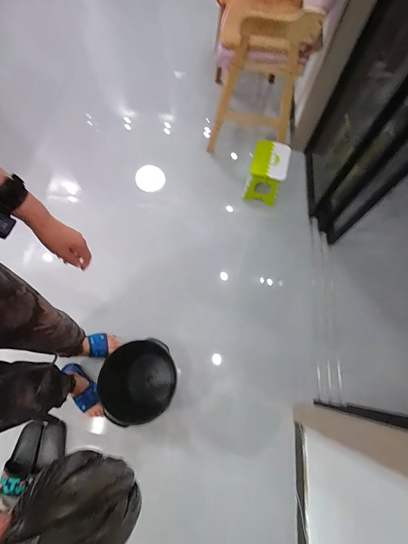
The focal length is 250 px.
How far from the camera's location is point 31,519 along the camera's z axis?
285mm

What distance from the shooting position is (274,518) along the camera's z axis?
0.79m

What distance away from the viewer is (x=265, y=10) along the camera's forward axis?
1.00 m

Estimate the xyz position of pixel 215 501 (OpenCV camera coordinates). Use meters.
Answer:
(0.040, 0.771, 0.852)

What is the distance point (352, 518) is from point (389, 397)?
39.8 cm

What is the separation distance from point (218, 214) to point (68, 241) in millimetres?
1470

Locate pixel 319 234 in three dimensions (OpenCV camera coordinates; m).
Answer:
(0.628, -0.206, 1.378)

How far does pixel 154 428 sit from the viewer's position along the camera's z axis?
100.0 cm

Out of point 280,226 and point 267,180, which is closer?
point 267,180

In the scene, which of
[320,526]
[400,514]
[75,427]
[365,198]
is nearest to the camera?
[400,514]

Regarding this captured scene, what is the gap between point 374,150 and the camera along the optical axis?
3.270 ft

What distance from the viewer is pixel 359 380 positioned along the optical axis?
3.243 ft

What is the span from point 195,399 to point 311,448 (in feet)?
1.47

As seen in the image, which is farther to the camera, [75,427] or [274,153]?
[274,153]

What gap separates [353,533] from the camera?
78.2cm

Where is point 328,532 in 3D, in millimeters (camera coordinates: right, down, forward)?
(399, 834, 813)

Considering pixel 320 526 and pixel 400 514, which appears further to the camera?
pixel 320 526

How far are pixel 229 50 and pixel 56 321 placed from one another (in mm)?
1279

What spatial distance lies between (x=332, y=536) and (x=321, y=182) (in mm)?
1308

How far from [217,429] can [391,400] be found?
0.64 m

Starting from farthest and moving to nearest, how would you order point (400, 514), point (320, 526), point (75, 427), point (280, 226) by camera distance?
1. point (280, 226)
2. point (75, 427)
3. point (320, 526)
4. point (400, 514)

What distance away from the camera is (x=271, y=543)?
758 mm

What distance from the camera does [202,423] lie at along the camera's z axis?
3.229 ft
